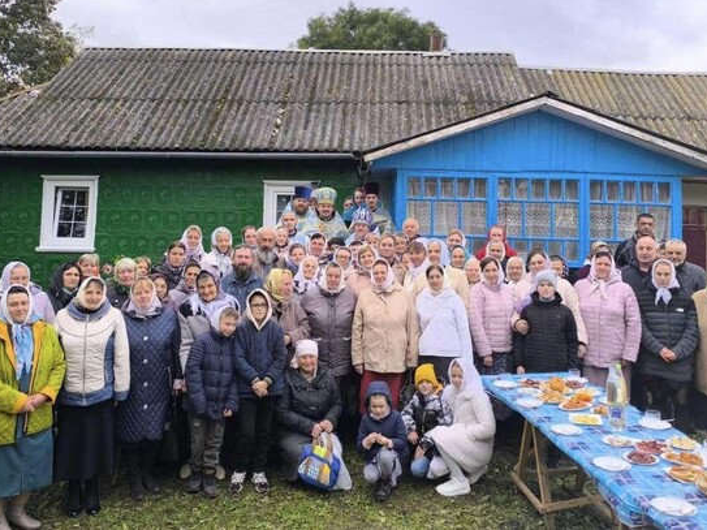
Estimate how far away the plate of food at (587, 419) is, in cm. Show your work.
Edges: (568, 418), (602, 419)
Physical span ~ 22.3 cm
Apparent span = sqrt((602 - 568)**2 + (419 - 418)**2) = 34 px
Focal length ~ 530 px
Distance from the camera = focal length * physical span / apparent span = 530 * 22.3 / 34 = 347.6 cm
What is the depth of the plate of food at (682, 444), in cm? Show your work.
Edges: (665, 440), (700, 445)
Physical span ~ 20.0 cm
Apparent span = sqrt((700 - 665)**2 + (445 - 440)**2) = 35 px
Distance from the camera = focal length * physical span / apparent span = 530 * 20.0 / 35 = 302.9 cm
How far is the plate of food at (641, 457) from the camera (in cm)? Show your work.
Edges: (625, 456), (657, 459)
Physical span ~ 17.4 cm
Apparent span = sqrt((657 - 625)**2 + (459 - 456)**2) = 32 px
Distance from the camera = focal length * physical span / apparent span = 530 * 17.4 / 32 = 288.2 cm
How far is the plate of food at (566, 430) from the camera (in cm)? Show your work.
Edges: (550, 429), (582, 430)
Physical span ~ 19.8 cm
Apparent span = sqrt((582 - 550)**2 + (430 - 429)**2) = 32 px
Distance from the camera = focal length * physical span / apparent span = 530 * 19.8 / 32 = 327.9 cm
